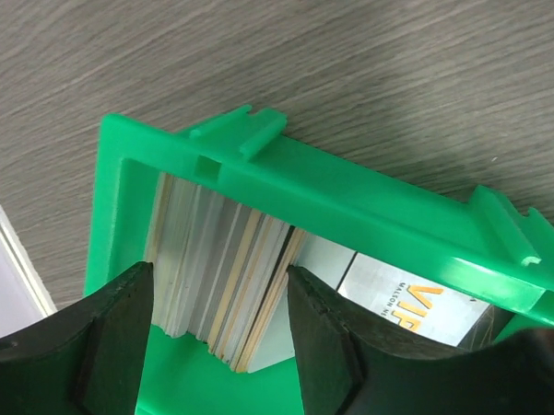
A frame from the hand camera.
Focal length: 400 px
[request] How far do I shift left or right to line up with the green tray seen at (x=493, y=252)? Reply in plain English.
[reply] The left/right displacement of the green tray seen at (x=493, y=252) relative to the tool tip is 7.3 cm to the right.
